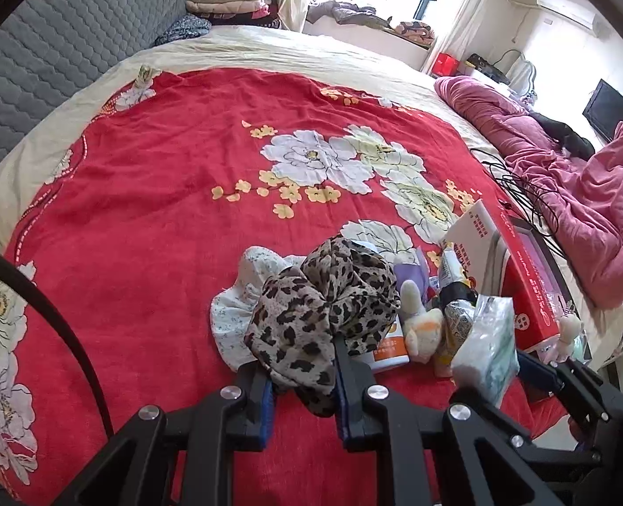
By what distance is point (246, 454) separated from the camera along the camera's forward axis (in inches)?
5.59

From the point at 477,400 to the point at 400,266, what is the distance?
0.142m

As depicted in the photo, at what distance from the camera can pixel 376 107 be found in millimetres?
554

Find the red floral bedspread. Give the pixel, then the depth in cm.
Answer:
(154, 209), 24.6 cm

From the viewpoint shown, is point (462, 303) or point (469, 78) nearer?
point (462, 303)

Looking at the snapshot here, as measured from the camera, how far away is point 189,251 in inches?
8.94

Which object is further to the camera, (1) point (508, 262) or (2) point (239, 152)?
(2) point (239, 152)

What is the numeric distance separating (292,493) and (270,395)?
13.1 cm

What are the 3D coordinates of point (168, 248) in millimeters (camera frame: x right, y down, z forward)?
(-130, -6, 223)

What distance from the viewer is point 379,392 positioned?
0.074 m

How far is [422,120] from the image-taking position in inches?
24.29

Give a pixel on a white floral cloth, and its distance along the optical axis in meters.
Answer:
(238,315), 0.192 meters

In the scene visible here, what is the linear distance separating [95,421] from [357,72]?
1.117 meters

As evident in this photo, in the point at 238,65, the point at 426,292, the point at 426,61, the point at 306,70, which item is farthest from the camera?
the point at 426,61

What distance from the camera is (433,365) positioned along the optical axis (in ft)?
0.718

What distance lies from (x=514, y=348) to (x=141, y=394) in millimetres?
249

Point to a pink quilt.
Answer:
(582,200)

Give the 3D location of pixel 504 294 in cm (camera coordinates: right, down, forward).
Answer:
(19.8, 3.9, 22.4)

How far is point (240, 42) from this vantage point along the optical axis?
832 mm

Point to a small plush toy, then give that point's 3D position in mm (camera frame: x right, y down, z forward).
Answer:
(419, 329), at (86, 59, 197)

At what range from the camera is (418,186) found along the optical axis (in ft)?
1.311

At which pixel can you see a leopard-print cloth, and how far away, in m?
(326, 311), 0.100 m
